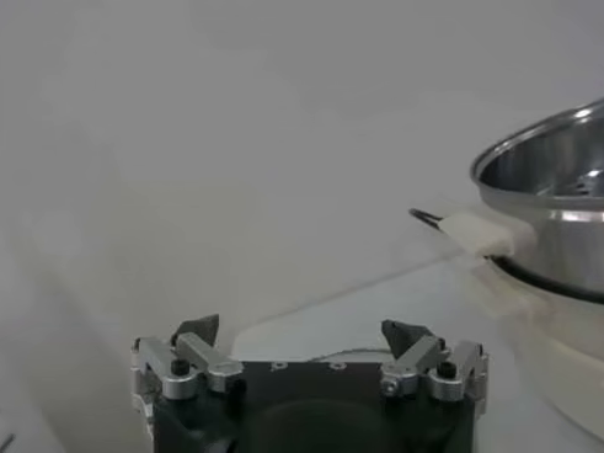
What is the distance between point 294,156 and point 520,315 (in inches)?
16.41

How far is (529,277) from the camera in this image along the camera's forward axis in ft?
1.031

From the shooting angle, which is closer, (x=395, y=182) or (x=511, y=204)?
(x=511, y=204)

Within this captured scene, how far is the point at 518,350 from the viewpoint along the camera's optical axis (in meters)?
0.383

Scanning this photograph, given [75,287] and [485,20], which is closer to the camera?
[485,20]

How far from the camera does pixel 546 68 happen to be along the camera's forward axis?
2.062 feet

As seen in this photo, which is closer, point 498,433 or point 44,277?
point 498,433

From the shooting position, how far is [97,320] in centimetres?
71.8

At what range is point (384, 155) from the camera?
0.650 m

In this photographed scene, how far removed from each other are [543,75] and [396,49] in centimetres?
22.7

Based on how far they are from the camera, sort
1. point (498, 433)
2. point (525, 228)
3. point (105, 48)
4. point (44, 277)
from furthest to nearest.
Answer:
point (44, 277) → point (105, 48) → point (498, 433) → point (525, 228)

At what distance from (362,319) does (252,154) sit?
0.316 m

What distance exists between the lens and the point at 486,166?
39.8 cm

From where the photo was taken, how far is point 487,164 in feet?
1.314

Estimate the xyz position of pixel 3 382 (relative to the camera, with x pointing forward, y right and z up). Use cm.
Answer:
(56.9, -44.5, -23.1)

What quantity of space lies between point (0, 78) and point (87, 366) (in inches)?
20.41

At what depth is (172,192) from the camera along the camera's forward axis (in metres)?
0.661

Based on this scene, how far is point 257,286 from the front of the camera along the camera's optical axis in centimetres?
71.5

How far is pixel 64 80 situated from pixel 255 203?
1.145 ft

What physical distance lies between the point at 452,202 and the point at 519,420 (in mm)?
365

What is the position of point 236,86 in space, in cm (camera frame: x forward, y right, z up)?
(61.8, -10.0, 21.3)

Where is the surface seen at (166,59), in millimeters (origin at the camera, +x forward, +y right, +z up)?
(603, -205, 251)

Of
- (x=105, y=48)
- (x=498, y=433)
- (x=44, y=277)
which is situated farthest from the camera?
(x=44, y=277)
